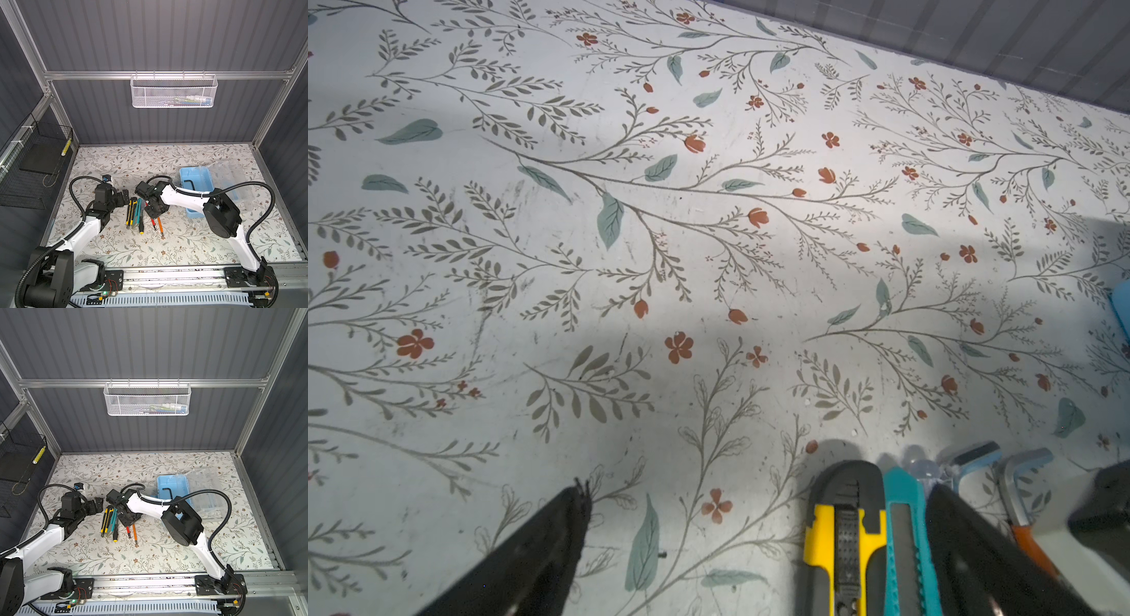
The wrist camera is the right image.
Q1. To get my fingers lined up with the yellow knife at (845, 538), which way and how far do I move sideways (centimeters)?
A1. right: 4.4

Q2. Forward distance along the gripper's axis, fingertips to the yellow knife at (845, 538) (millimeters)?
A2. 39

